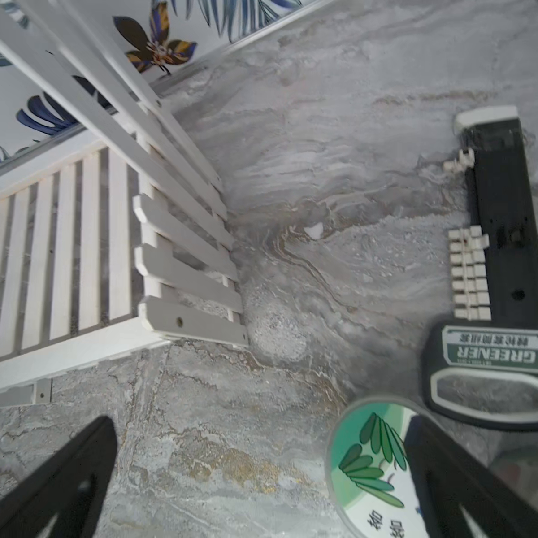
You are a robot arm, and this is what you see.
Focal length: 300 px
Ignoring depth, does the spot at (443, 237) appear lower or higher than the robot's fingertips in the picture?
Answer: higher
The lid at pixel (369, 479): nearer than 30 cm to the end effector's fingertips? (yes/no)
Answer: yes
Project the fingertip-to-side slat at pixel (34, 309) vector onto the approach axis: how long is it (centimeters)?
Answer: 15.1
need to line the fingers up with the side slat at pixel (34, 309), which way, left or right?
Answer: left
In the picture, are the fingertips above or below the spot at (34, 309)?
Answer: below
